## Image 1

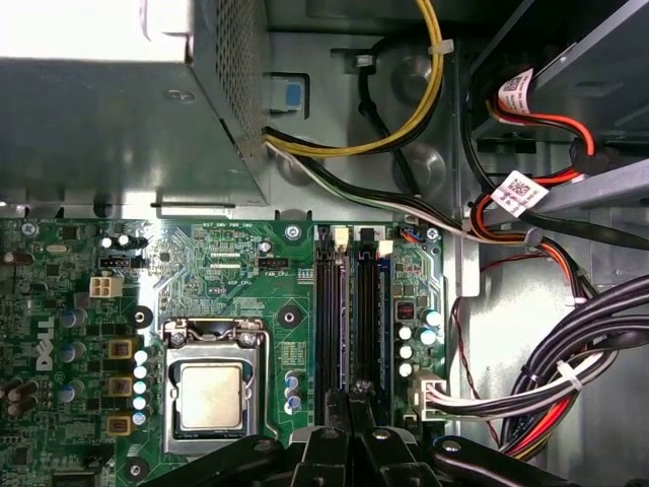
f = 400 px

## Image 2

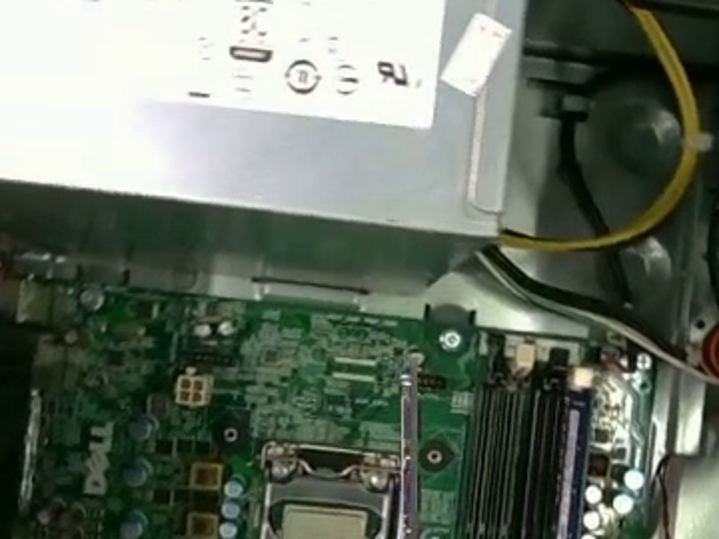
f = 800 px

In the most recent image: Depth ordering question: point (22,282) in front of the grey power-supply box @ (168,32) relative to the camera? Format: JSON {"value": false}
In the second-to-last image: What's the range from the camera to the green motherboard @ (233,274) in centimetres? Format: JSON {"value_cm": 20.8}
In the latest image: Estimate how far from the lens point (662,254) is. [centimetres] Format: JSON {"value_cm": 31.3}
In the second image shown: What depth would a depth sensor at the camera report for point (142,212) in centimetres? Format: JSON {"value_cm": 17.2}
